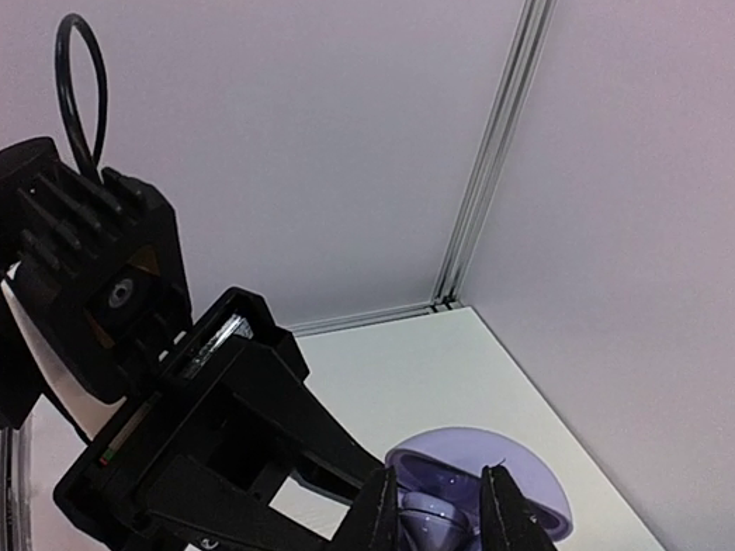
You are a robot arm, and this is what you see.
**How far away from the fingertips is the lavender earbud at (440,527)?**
0.010 m

